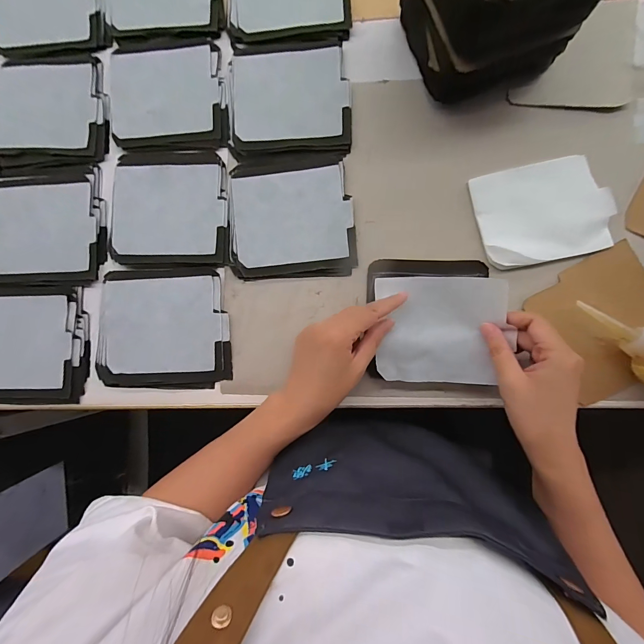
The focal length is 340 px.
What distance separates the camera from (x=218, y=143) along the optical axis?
1.335 ft

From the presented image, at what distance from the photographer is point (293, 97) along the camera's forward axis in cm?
39.8

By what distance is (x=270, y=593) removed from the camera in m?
0.194

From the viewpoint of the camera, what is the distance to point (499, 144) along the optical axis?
38.1cm

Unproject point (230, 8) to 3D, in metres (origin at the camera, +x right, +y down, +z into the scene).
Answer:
(-0.110, -0.380, 0.412)

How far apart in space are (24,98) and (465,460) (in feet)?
2.154

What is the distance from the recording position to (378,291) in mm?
354

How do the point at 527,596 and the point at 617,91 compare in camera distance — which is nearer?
the point at 527,596

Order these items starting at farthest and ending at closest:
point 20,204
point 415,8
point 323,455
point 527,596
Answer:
point 20,204 > point 415,8 > point 323,455 > point 527,596

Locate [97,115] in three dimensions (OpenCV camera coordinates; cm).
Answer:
(-27.6, -25.5, 41.9)

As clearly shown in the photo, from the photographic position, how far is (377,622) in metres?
0.190

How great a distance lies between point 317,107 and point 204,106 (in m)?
0.136

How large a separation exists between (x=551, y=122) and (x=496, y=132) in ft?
0.204

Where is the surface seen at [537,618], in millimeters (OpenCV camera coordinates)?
(126, 174, 200)

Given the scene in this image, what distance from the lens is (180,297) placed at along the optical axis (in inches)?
15.35

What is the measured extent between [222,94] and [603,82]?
429 mm

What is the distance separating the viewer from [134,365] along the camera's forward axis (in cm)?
37.9

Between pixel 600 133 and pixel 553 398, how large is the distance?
30.8 cm

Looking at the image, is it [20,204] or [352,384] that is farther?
[20,204]

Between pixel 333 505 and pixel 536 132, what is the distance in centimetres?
43.6

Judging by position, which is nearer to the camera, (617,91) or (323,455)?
(323,455)

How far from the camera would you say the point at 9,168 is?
1.389 ft

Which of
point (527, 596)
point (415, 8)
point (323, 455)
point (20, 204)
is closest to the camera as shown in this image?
point (527, 596)
